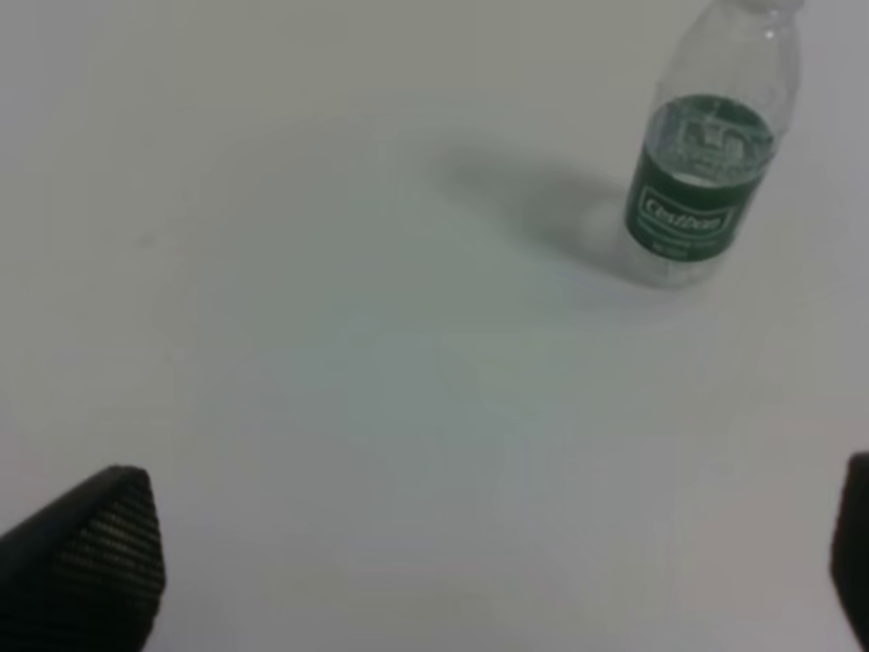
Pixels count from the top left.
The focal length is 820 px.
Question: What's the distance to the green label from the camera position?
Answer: 37.0 cm.

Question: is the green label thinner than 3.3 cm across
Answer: Nope.

